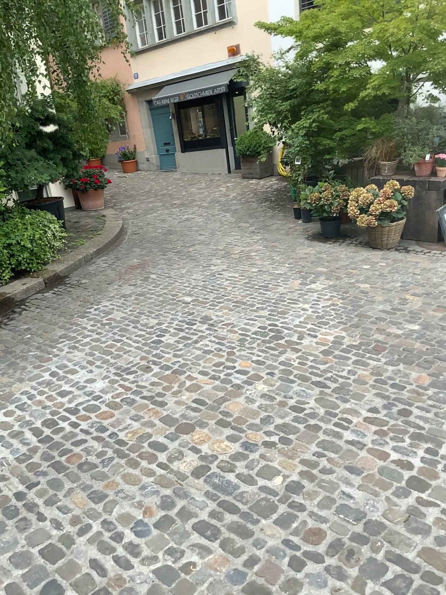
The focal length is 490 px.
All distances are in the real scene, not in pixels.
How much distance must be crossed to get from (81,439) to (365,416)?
1.55m

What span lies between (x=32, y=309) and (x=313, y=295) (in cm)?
278

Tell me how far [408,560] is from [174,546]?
886 millimetres

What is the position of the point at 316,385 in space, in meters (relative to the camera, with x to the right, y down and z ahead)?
(0.58, 0.58, 3.04)

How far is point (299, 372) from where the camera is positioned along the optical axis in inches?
127

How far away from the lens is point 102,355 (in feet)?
12.3

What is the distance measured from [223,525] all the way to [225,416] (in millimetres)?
809

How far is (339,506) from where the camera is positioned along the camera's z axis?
2.07 meters

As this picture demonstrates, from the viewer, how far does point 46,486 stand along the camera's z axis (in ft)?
7.75

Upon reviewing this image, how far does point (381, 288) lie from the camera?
4.48 m

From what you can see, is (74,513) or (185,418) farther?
(185,418)

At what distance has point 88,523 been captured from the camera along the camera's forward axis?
212cm

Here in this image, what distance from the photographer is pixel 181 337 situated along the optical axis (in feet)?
12.9

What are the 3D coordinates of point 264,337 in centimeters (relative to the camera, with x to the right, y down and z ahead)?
(33, 35, 379)

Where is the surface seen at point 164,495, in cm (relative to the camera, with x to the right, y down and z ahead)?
(-26, 93, 224)

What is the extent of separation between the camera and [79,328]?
434 centimetres

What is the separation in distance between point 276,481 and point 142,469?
66cm

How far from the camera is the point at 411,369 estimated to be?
3086 mm

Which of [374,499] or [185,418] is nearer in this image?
[374,499]

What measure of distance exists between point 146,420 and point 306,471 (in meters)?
0.99
